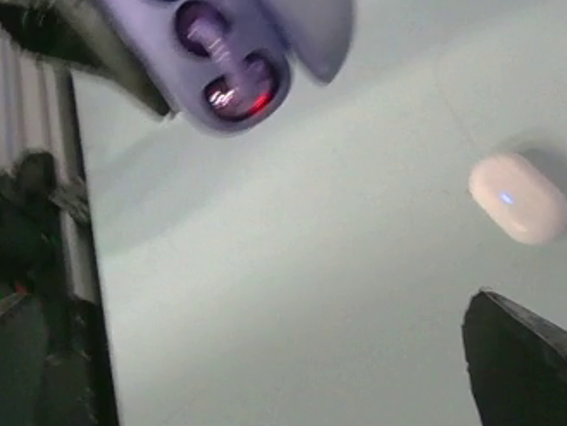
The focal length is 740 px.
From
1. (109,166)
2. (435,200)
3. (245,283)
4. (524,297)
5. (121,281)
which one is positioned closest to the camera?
(524,297)

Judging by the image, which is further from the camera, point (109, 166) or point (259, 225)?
point (109, 166)

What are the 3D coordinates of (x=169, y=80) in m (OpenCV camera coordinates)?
(-0.023, -0.027, 0.149)

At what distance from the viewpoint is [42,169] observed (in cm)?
64.9

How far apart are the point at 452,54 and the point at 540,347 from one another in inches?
17.91

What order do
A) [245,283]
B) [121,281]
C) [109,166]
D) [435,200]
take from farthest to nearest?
[109,166] > [121,281] > [245,283] > [435,200]

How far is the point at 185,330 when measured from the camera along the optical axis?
0.543 m

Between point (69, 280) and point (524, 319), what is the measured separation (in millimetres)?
523

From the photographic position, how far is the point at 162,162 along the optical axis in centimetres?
61.7

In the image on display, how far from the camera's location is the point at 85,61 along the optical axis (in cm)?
20.6

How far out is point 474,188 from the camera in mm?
475

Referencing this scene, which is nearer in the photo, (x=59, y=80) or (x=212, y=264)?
(x=212, y=264)

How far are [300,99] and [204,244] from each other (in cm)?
13.5

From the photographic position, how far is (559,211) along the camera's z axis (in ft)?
1.462

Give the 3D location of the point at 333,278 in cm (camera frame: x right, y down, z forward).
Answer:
(3.3, 4.5, 50.9)

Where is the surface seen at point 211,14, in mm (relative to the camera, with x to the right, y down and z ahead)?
(-15, -40, 150)

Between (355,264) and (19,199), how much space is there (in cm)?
30.9

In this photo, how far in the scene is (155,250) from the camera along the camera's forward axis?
1.914 feet

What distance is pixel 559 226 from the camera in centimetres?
44.9

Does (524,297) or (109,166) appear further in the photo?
(109,166)

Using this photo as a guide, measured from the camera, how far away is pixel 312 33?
0.145 metres

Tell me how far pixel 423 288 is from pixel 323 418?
105mm

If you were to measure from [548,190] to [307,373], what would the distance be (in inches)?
7.50
